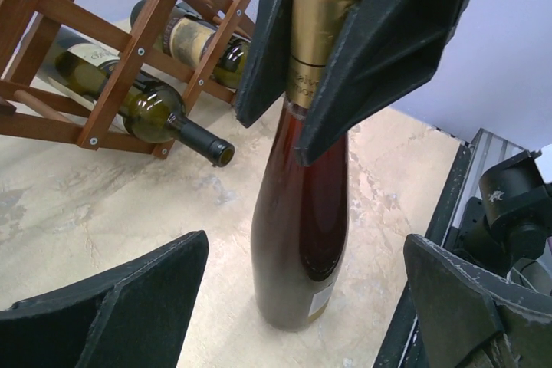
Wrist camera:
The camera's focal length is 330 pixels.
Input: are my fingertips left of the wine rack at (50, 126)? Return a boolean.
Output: false
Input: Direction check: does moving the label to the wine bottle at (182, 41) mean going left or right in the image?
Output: left
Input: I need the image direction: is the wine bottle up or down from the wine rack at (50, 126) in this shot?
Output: up
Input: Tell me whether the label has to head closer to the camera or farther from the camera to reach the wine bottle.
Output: farther
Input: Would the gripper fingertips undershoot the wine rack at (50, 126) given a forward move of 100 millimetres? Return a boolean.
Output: true
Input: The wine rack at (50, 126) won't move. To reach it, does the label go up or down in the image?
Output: up
